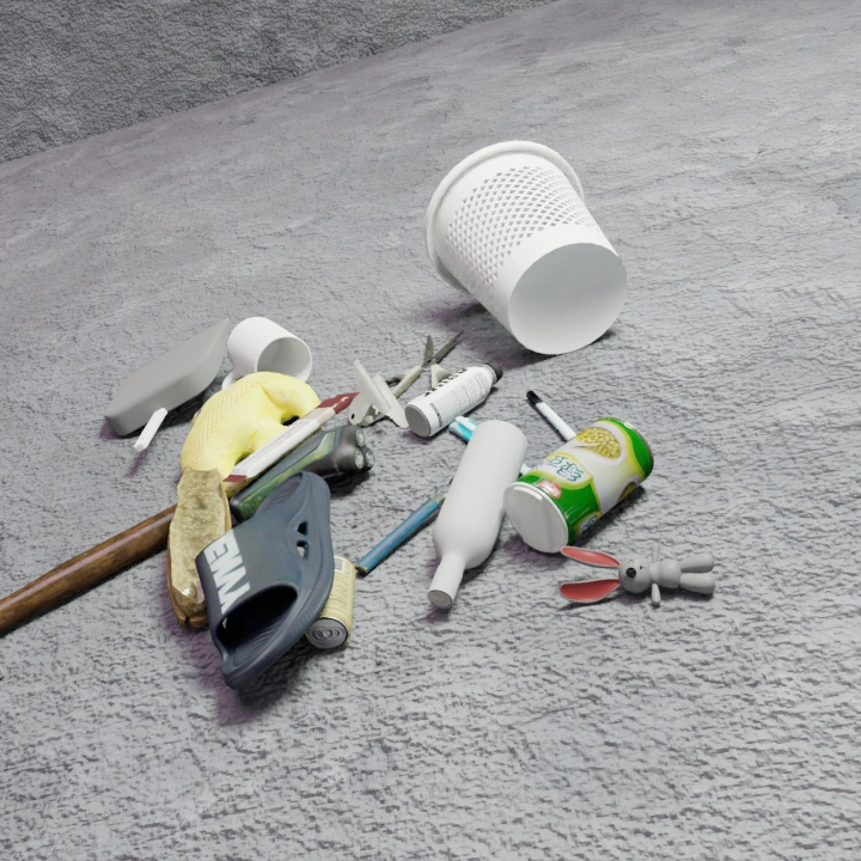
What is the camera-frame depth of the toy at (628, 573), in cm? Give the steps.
Edges: (561, 585), (715, 589)
True size across the line of sight ≈ 11.8 cm
Size in pixels = √((715 - 561)² + (589 - 585)²) = 154 px
Focal length ≈ 1100 px
Distance from the camera = focal length × true size / size in pixels = 1100 × 11.8 / 154 = 84.3 cm
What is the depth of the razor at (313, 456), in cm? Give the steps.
Edges: (229, 499), (367, 445)
True size across the line of sight ≈ 14.6 cm
Size in pixels = √((367 - 229)² + (499 - 445)²) = 148 px
Distance from the camera = focal length × true size / size in pixels = 1100 × 14.6 / 148 = 108.5 cm
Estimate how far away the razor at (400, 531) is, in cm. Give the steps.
Edges: (357, 573), (445, 495)
True size across the line of sight ≈ 10.5 cm
Size in pixels = √((445 - 357)² + (573 - 495)²) = 118 px
Distance from the camera = focal length × true size / size in pixels = 1100 × 10.5 / 118 = 97.9 cm
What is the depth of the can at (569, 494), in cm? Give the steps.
Edges: (517, 533), (642, 435)
True size across the line of sight ≈ 13.3 cm
Size in pixels = √((642 - 517)² + (533 - 435)²) = 159 px
Distance from the camera = focal length × true size / size in pixels = 1100 × 13.3 / 159 = 92.0 cm
